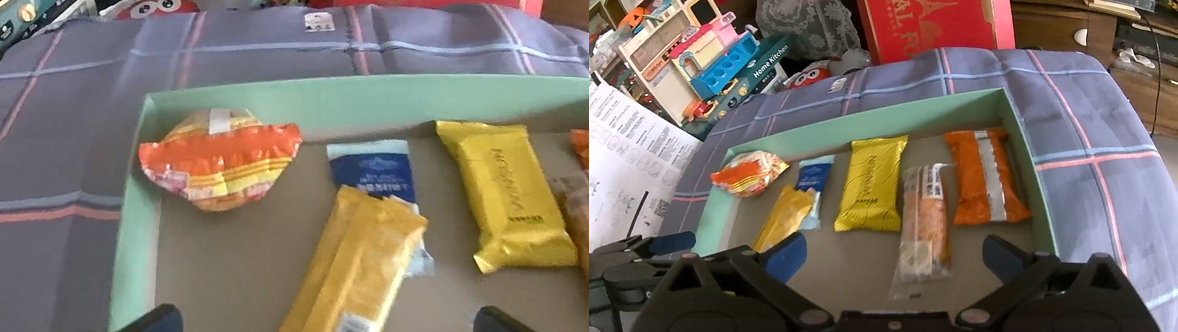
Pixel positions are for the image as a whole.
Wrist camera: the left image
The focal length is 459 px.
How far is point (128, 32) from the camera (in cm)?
41.0
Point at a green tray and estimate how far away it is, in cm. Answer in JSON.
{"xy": [130, 228], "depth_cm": 22.0}
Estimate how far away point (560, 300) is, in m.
0.248
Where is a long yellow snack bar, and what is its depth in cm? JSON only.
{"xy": [343, 305], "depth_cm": 22.3}
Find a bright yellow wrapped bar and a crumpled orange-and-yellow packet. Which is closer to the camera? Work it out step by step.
Bright yellow wrapped bar: at (512, 204), depth ~ 26.6 cm
Crumpled orange-and-yellow packet: at (220, 164), depth ~ 23.4 cm
Compare the depths: 23.4 < 26.6
Closer: crumpled orange-and-yellow packet
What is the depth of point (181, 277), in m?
0.253
